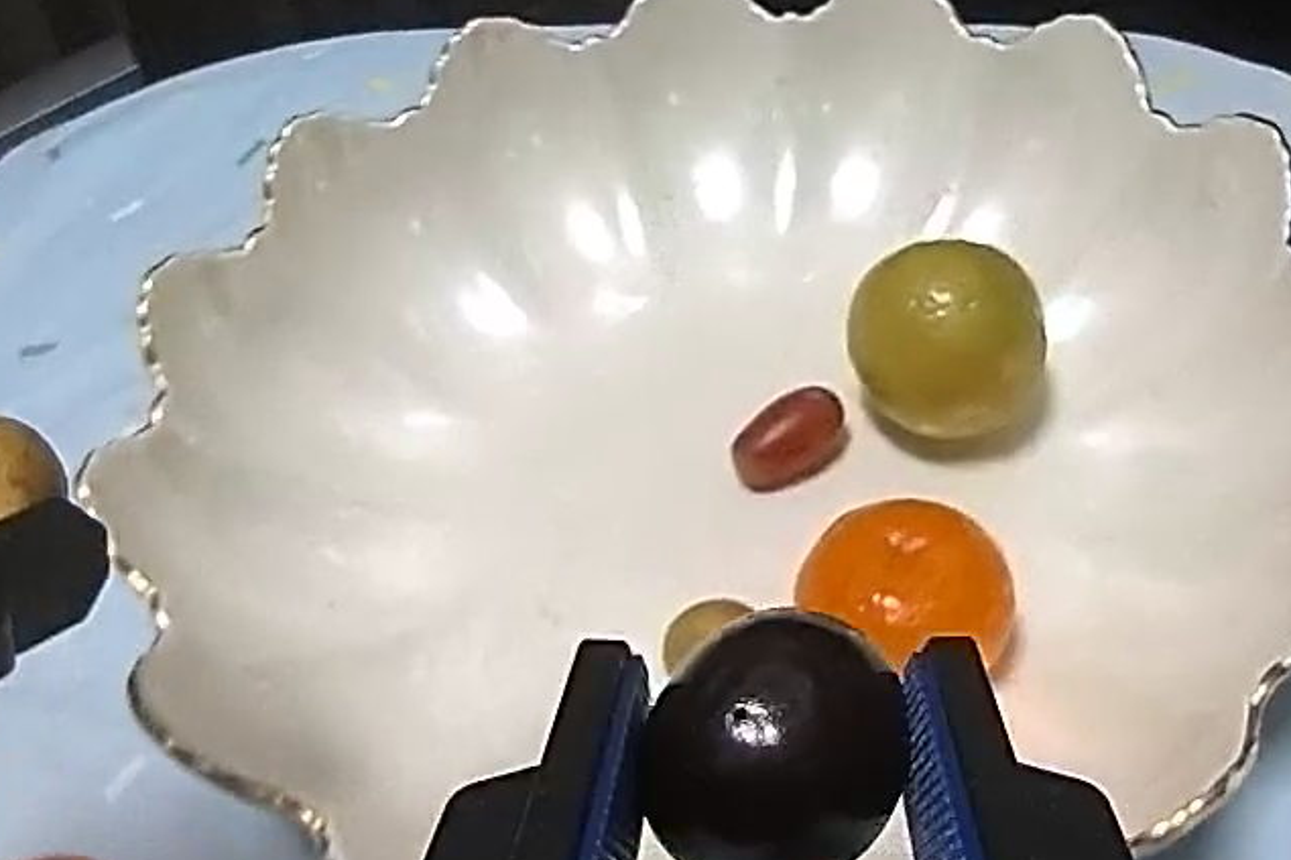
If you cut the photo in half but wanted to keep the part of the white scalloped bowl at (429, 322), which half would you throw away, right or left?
right
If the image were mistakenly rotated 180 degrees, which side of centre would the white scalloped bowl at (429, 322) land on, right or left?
right
